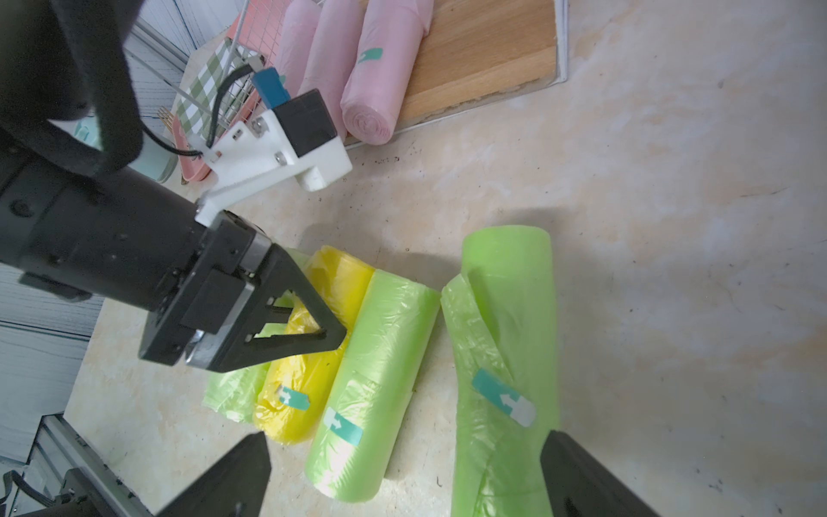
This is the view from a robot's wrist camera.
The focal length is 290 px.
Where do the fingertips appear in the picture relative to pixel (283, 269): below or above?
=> below
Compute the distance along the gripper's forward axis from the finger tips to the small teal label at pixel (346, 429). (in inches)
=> 2.0 in
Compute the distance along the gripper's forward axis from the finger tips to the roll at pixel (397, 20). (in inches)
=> 8.7 in
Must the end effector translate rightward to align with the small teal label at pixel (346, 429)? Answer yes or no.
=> no
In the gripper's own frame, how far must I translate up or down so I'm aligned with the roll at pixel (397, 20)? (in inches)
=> up: 6.0 in
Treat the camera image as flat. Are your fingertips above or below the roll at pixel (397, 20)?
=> below
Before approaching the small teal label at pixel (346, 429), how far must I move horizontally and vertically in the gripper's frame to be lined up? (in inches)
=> left: 1.5 in, then down: 2.5 in
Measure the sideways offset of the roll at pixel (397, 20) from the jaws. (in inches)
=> left: 0.4 in
